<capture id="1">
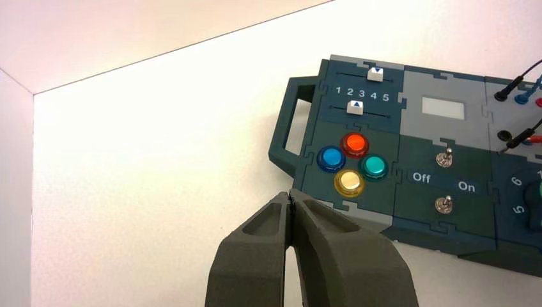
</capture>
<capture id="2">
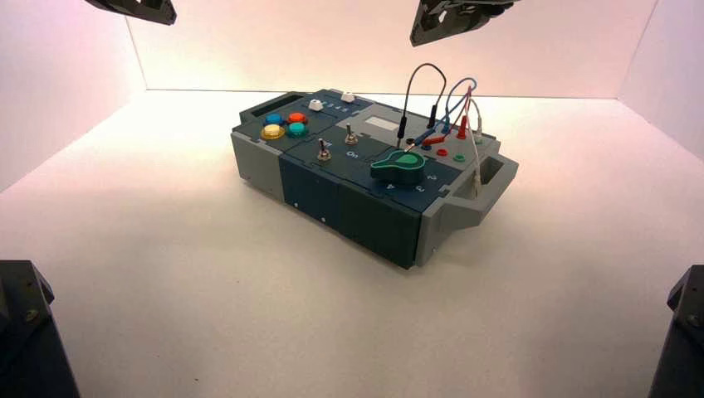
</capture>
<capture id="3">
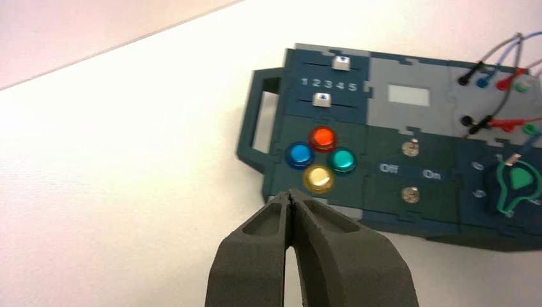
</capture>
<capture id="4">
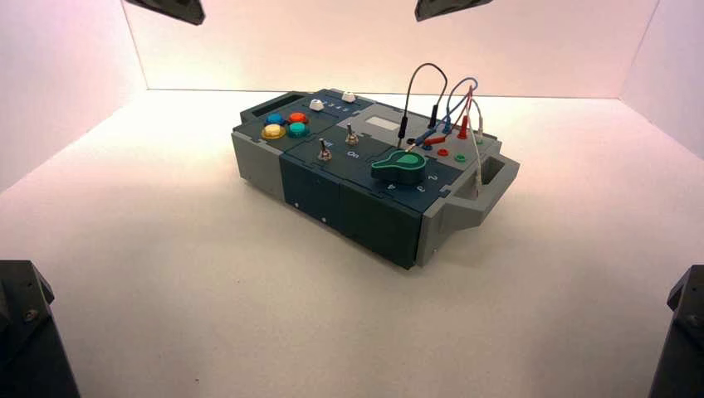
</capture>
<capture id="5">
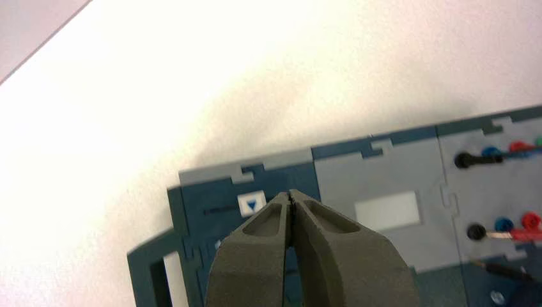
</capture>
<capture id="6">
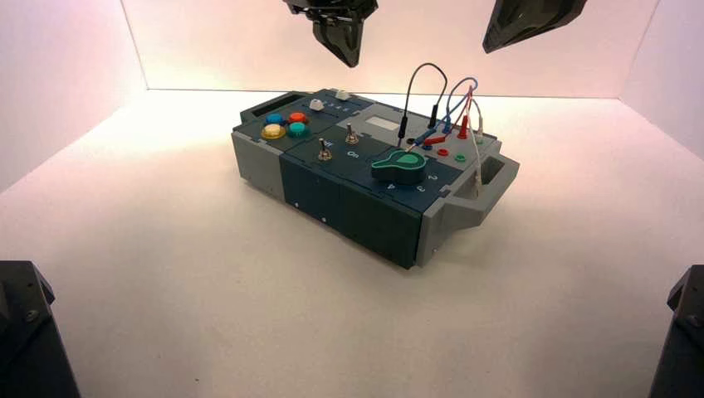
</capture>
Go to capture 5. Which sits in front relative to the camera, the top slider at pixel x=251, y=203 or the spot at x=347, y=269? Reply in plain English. Looks like the spot at x=347, y=269.
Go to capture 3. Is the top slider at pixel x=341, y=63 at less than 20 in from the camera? Yes
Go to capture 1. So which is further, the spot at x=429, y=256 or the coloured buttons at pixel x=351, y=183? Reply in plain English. It would be the spot at x=429, y=256.
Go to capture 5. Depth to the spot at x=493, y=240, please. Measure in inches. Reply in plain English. That's 8.4 in.
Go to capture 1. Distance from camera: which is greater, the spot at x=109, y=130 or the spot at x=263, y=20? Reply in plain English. The spot at x=263, y=20, I'd say.
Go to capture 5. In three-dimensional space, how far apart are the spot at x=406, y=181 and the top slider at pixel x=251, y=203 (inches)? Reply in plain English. Roughly 4.7 in.
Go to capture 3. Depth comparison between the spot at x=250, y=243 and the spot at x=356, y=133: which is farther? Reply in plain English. The spot at x=356, y=133 lies farther out.
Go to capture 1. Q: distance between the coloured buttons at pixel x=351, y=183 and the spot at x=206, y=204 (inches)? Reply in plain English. Close to 8.1 in.
